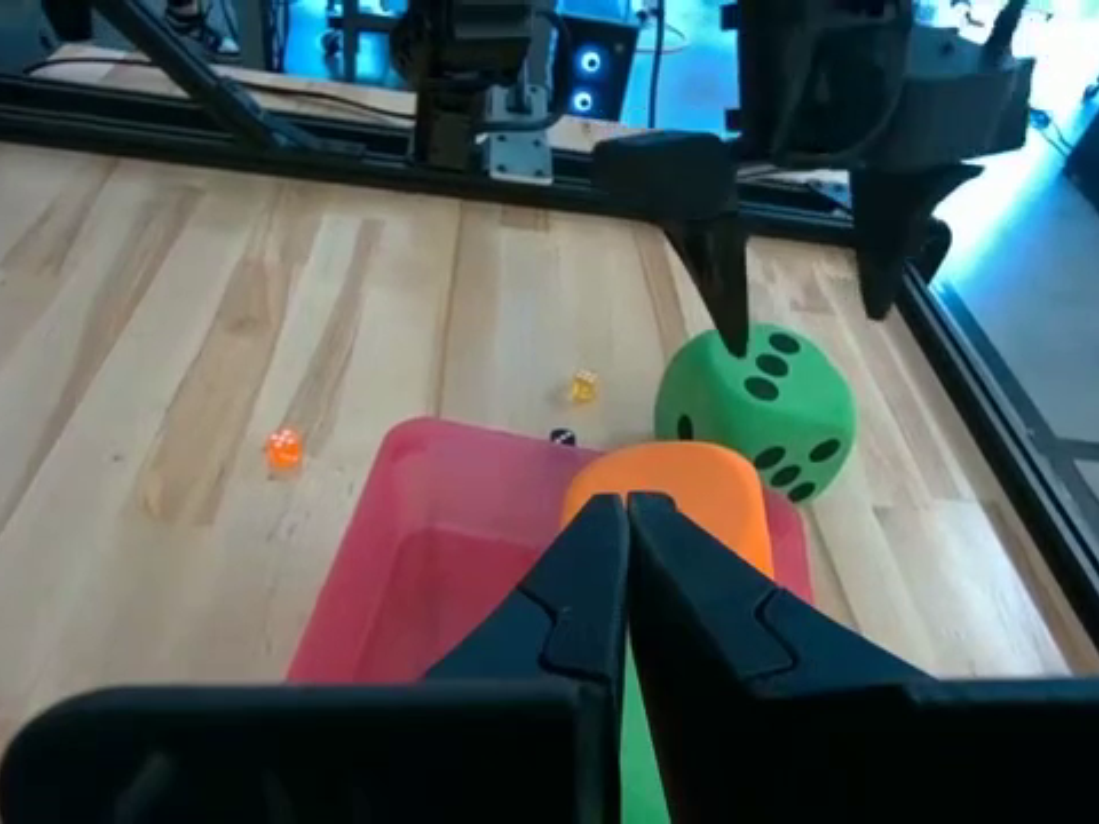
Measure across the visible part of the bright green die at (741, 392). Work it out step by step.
Actual size ≈ 10.0 cm
Endpoints: (670, 359), (851, 443)
Apparent size = √((851 − 670)² + (443 − 359)²) = 200 px
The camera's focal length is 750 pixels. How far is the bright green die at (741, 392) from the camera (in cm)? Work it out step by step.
Distance from the camera = focal length × actual size ÷ apparent size = 750 × 10.0 ÷ 200 = 37.5 cm
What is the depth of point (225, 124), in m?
0.56
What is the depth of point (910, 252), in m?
0.34
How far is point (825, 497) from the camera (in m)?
0.43
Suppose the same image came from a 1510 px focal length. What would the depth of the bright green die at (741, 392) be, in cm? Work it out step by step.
Distance from the camera = focal length × actual size ÷ apparent size = 1510 × 10.0 ÷ 200 = 75.5 cm
